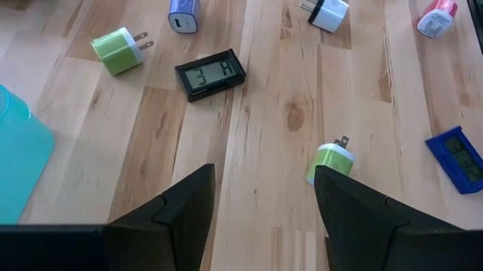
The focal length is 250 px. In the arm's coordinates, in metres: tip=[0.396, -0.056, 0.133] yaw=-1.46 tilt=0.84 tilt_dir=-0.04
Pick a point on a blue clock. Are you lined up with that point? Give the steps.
Blue clock: pixel (453, 150)
Going straight down, the gripper lands at: (234, 220)
Offset right in the image ≈ 0.223 m
Offset up in the image ≈ 0.068 m
Image right, in the arm's axes = (cos(yaw), sin(yaw)) = (cos(-1.46), sin(-1.46)) = (0.111, -0.994)
Image up, in the arm's axes = (-sin(yaw), cos(yaw)) = (0.994, 0.111)
Move = offset right · image right + offset up · image up = 0.223 · (0.111, -0.994) + 0.068 · (0.994, 0.111) = (0.092, -0.214) m
New position = tip + move = (0.396, -0.056) + (0.092, -0.214) = (0.488, -0.270) m
Length of the move = √(0.092² + (-0.214)²) = 0.233 m
Lined up (within 0.02 m)? 0.233 ≥ 0.02, so no
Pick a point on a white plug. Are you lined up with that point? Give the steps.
White plug: pixel (327, 10)
Going straight down, the gripper lands at: (234, 220)
Offset right in the image ≈ 0.096 m
Offset up in the image ≈ 0.218 m
Image right, in the arm's axes = (cos(yaw), sin(yaw)) = (cos(-1.46), sin(-1.46)) = (0.111, -0.994)
Image up, in the arm's axes = (-sin(yaw), cos(yaw)) = (0.994, 0.111)
Move = offset right · image right + offset up · image up = 0.096 · (0.111, -0.994) + 0.218 · (0.994, 0.111) = (0.227, -0.071) m
New position = tip + move = (0.396, -0.056) + (0.227, -0.071) = (0.623, -0.127) m
Length of the move = √(0.227² + (-0.071)²) = 0.238 m
Lined up (within 0.02 m)? 0.238 ≥ 0.02, so no
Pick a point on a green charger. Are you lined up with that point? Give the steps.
Green charger: pixel (118, 50)
Going straight down, the gripper lands at: (234, 220)
Offset right in the image ≈ -0.112 m
Offset up in the image ≈ 0.138 m
Image right, in the arm's axes = (cos(yaw), sin(yaw)) = (cos(-1.46), sin(-1.46)) = (0.111, -0.994)
Image up, in the arm's axes = (-sin(yaw), cos(yaw)) = (0.994, 0.111)
Move = offset right · image right + offset up · image up = -0.112 · (0.111, -0.994) + 0.138 · (0.994, 0.111) = (0.125, 0.127) m
New position = tip + move = (0.396, -0.056) + (0.125, 0.127) = (0.521, 0.071) m
Length of the move = √(0.125² + 0.127²) = 0.178 m
Lined up (within 0.02 m)? 0.178 ≥ 0.02, so no
